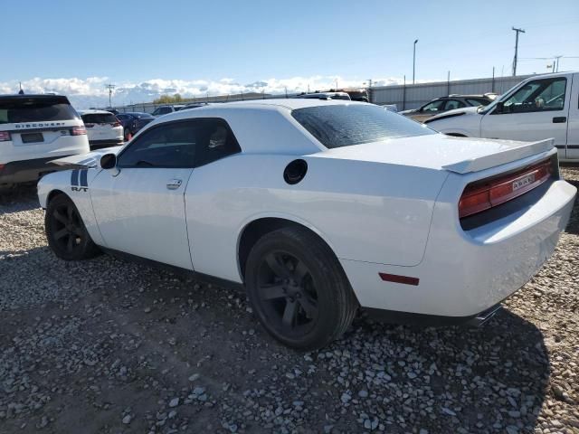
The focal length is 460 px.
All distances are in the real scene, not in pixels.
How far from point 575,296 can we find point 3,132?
26.0ft

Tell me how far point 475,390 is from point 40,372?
2.59 metres

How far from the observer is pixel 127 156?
3.96 metres

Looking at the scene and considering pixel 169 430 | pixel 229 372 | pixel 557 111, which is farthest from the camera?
pixel 557 111

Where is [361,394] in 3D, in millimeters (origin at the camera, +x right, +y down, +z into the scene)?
(392, 970, 2492)

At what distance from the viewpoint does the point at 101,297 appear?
3861 mm

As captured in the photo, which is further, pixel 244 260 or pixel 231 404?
pixel 244 260

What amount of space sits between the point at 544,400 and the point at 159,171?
2931 mm

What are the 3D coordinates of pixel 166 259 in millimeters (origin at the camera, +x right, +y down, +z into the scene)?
(-984, 342, 3639)

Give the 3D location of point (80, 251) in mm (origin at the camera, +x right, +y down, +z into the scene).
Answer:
(-2113, 353, 4629)

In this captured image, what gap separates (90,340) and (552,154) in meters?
3.47

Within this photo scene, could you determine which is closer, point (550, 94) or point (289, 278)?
point (289, 278)

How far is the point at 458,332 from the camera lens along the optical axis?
3.03 m

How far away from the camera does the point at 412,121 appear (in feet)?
12.6

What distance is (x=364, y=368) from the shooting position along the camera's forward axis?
271 centimetres

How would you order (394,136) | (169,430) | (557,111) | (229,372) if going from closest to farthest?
(169,430) → (229,372) → (394,136) → (557,111)

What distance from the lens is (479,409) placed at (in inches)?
92.5

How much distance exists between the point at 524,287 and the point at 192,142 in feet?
9.31

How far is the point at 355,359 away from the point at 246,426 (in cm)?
81

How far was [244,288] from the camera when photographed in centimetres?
316

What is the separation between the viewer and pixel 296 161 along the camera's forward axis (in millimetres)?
2713

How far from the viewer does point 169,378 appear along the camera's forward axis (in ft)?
8.93

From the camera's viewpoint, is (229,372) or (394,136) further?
(394,136)
